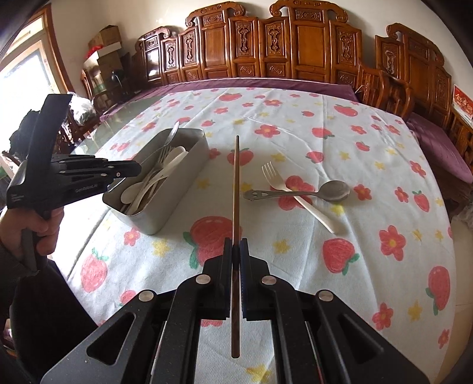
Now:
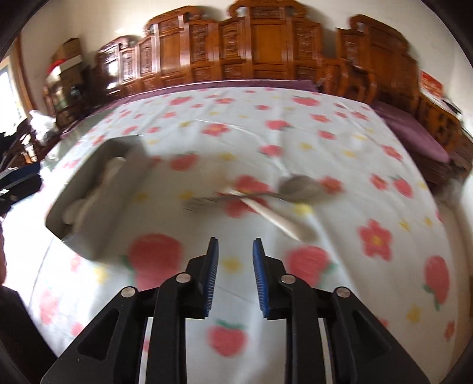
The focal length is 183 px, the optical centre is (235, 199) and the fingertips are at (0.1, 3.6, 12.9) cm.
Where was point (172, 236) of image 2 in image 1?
[232, 219]
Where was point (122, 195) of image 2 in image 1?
[185, 180]
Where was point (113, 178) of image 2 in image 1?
[178, 165]
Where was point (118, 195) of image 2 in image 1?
[181, 181]
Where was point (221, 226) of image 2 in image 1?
[274, 215]
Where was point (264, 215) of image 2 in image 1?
[309, 210]
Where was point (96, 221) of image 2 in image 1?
[162, 201]
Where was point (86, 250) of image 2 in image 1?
[148, 226]
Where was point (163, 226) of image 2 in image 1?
[223, 210]
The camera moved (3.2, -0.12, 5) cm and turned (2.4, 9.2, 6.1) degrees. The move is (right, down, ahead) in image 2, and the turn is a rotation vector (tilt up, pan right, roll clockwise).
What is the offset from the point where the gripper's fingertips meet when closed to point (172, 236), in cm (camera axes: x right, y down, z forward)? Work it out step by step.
Same point in image 1: (232, 219)
Lens distortion: too large to triangulate
Depth by eye ≈ 19.9 cm
Right of the camera ≈ -7.2 cm
Down from the camera ≈ 4.2 cm
From the fingertips = (right, down, depth) − fingertips = (-7.2, 4.2, 19.9) − (0.1, 3.6, 12.9) = (-7.3, 0.6, 7.0) cm
Would the fingertips close on that exact spot? no
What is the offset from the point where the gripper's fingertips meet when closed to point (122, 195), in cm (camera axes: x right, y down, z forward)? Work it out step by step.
Same point in image 1: (185, 180)
Lens distortion: too large to triangulate
Depth by eye ≈ 22.3 cm
Right of the camera ≈ -16.1 cm
Down from the camera ≈ -0.6 cm
From the fingertips = (right, down, depth) − fingertips = (-16.1, -0.6, 22.3) − (0.1, 3.6, 12.9) = (-16.2, -4.2, 9.4) cm
Would the fingertips close on that exact spot? no
